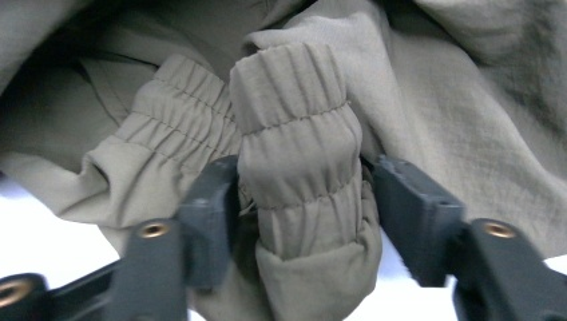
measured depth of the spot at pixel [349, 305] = 0.08 meters.
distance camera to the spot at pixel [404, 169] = 0.09 meters.
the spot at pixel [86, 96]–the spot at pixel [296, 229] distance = 0.15 meters.
